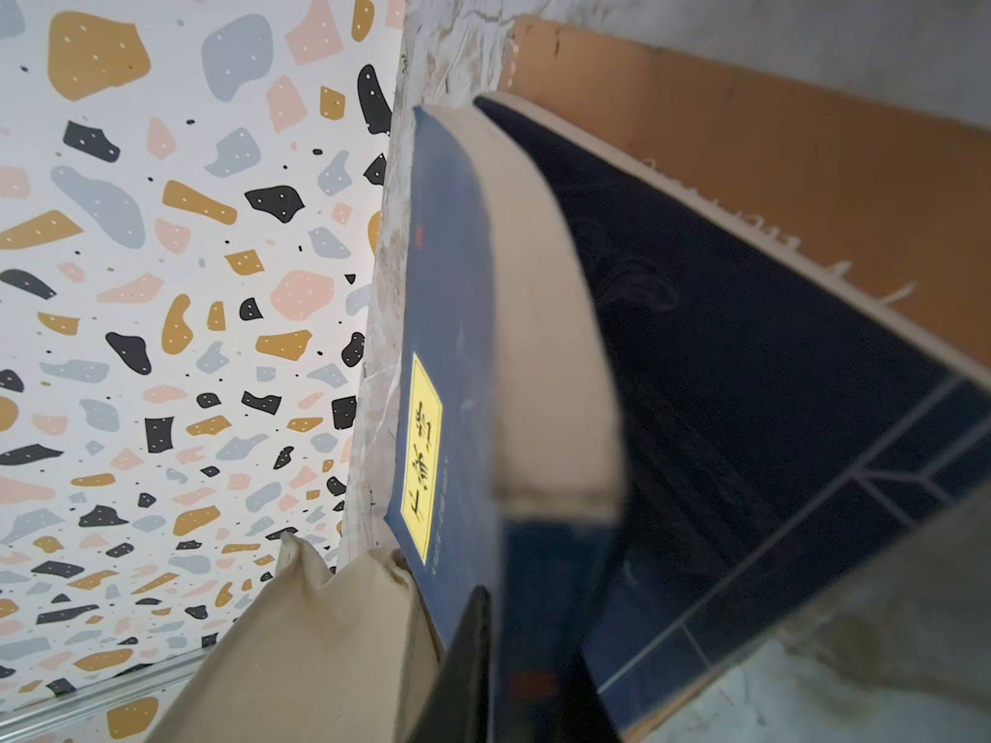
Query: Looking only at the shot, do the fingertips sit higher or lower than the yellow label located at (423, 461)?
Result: lower
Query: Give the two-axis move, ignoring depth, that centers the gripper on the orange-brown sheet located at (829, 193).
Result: right: 52 millimetres and up: 81 millimetres
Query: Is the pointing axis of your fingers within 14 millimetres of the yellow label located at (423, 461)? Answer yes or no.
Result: no
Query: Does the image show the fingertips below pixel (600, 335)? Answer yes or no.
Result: yes
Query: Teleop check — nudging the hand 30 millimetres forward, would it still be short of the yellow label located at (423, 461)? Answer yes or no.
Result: yes
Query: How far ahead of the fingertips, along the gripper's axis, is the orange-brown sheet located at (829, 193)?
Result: 12 millimetres
